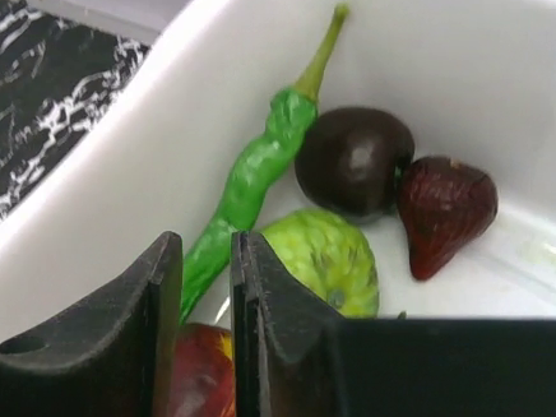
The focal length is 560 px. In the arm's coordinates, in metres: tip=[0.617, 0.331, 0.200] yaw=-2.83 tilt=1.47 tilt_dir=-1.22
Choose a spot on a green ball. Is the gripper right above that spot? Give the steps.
Green ball: at (319, 245)
Spot straight below the gripper: (328, 381)
Gap right in the image ≈ 0.014 m
Gap up in the image ≈ 0.044 m
Image right, in the arm's axes = (cos(yaw), sin(yaw)) = (cos(-2.83), sin(-2.83)) = (-0.952, -0.307)
Image up, in the arm's axes = (-sin(yaw), cos(yaw)) = (0.307, -0.952)
Move = gap right × image right + gap up × image up = 0.014 × (-0.952, -0.307) + 0.044 × (0.307, -0.952) = (0.000, -0.046) m
Goal = tip + move = (0.617, 0.331) + (0.000, -0.046) = (0.617, 0.285) m
Distance to move = √(0.000² + (-0.046)²) = 0.046 m
Lined up (within 0.02 m)? 0.046 ≥ 0.02, so no
